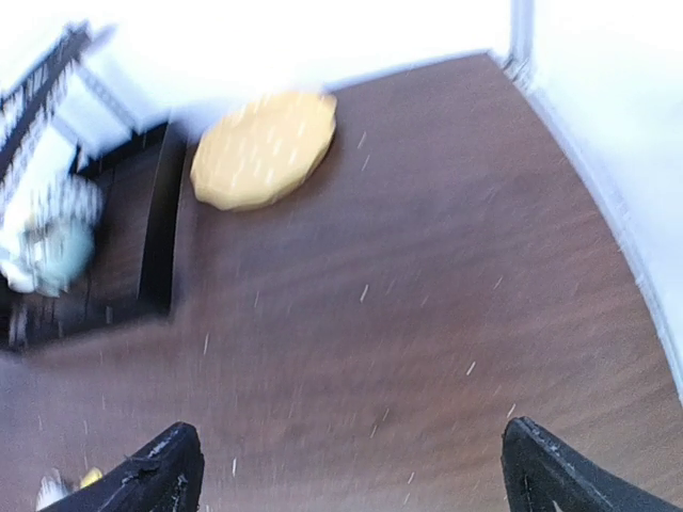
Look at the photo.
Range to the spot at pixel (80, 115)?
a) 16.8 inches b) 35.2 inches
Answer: a) 16.8 inches
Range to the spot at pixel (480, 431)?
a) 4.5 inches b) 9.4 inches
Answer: b) 9.4 inches
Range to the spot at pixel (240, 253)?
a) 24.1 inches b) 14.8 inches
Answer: b) 14.8 inches
